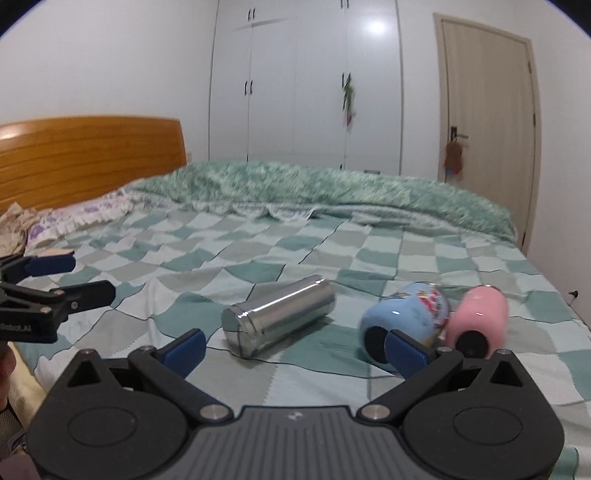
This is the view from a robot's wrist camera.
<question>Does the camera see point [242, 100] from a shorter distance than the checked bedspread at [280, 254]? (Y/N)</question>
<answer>N</answer>
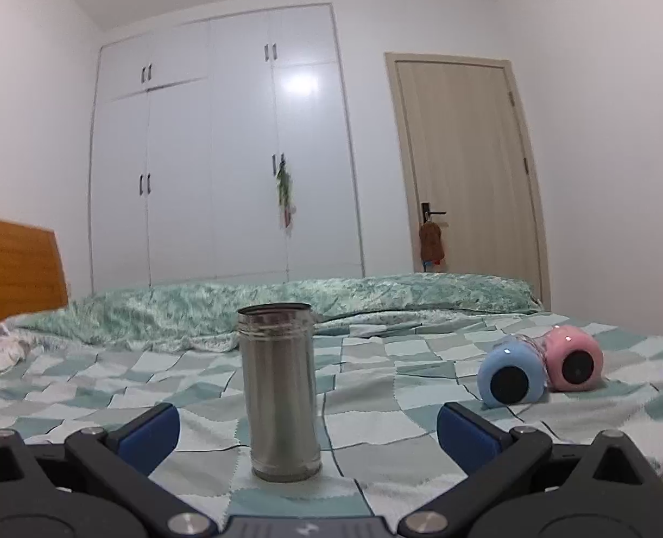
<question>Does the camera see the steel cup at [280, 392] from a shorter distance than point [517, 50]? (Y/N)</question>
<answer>Y</answer>
